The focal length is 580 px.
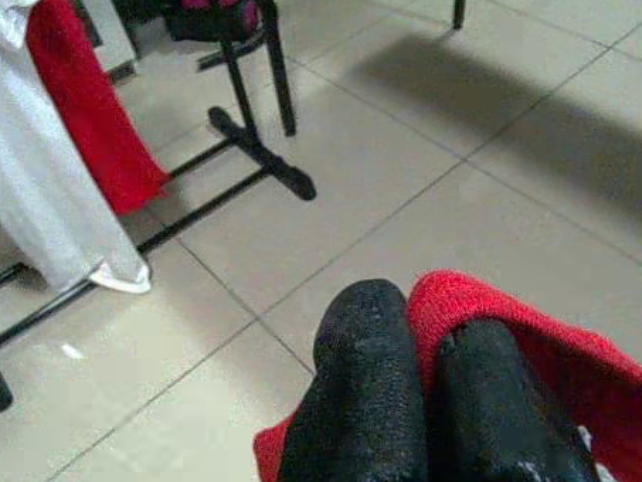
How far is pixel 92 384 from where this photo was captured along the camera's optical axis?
93.7 cm

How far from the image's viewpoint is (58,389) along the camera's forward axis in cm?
94.2

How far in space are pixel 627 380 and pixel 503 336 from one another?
0.094ft

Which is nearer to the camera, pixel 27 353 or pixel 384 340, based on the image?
pixel 384 340

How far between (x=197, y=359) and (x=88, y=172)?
332 millimetres

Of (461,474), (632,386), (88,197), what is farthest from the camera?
(88,197)

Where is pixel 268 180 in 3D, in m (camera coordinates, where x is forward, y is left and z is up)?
(1.176, 0.104, 0.120)

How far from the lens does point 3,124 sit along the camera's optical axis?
794 mm

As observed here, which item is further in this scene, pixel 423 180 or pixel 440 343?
pixel 423 180

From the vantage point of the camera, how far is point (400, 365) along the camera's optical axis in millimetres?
66

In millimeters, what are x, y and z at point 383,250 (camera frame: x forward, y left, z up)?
(1022, -112, -17)

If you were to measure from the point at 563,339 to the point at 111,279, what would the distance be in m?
1.028

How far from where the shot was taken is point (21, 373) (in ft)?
3.176

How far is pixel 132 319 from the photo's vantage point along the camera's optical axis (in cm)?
100.3

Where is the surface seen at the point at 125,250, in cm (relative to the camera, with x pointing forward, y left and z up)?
(98.8, 32.5, -1.7)

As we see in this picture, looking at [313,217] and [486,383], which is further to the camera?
[313,217]

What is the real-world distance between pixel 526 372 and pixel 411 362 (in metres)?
0.014

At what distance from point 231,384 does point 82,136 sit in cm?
42.8

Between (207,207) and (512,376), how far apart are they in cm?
110.0

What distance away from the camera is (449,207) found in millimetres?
1063

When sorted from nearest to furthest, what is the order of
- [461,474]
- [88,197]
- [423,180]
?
[461,474] → [88,197] → [423,180]

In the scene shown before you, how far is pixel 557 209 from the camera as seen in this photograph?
102.5 cm

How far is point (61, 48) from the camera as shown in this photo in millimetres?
776
